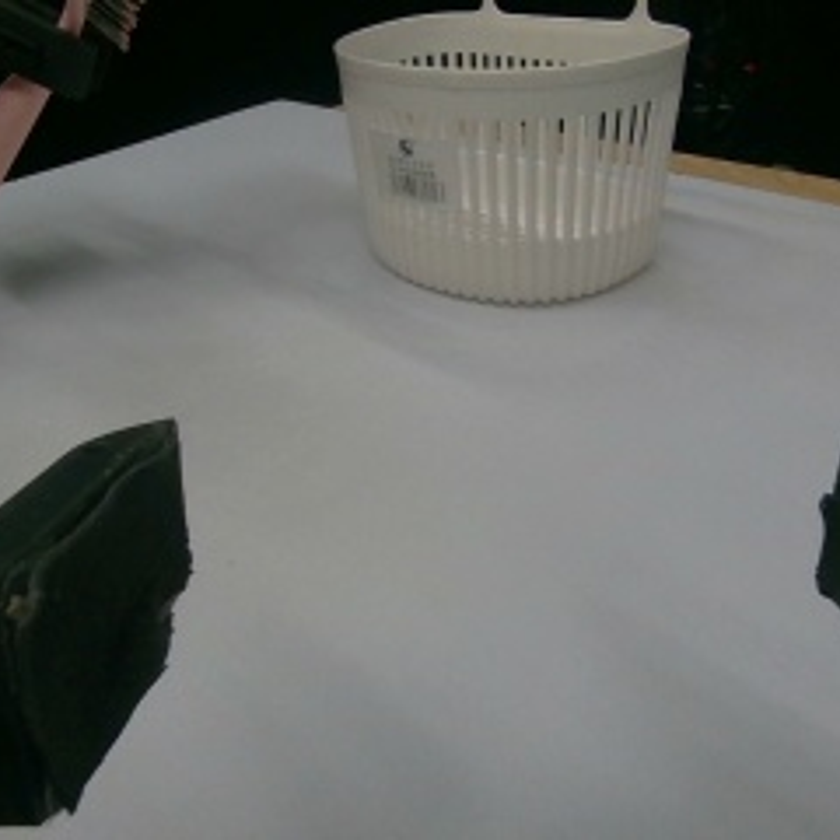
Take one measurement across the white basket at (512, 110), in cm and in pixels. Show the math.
Physical span ~ 13.8 cm
Edges: (355, 152), (670, 152)
Apparent span = 670 - 355 = 315 px
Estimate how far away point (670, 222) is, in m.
0.408
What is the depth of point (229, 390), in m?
0.305
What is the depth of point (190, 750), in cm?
17.9
